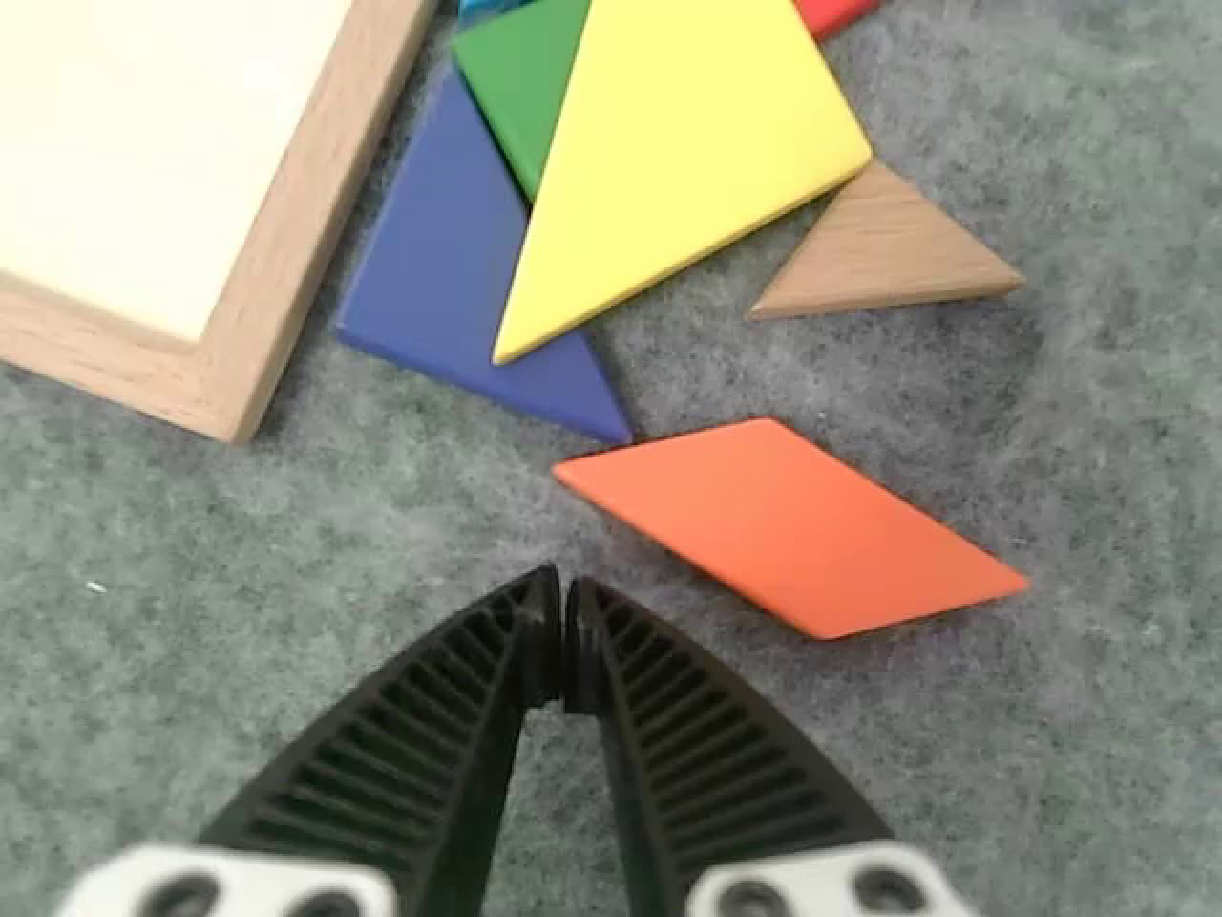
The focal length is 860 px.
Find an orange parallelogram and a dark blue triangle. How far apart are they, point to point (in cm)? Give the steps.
Orange parallelogram: pixel (795, 526), depth ≈ 13.0 cm
Dark blue triangle: pixel (451, 287), depth ≈ 12.7 cm
Gap in the image plane ≈ 6.2 cm
Depth gap = 13.0 - 12.7 = 0.3 cm
Straight-line distance = sqrt(gap in the image plane^2 + depth gap^2) = sqrt(6.2^2 + 0.3^2) = 6.2 cm
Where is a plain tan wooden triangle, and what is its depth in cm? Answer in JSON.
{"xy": [879, 249], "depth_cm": 13.9}
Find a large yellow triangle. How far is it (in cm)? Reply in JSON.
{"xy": [671, 134], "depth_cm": 13.1}
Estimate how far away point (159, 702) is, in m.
0.125
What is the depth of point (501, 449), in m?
0.134
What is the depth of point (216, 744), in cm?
12.6
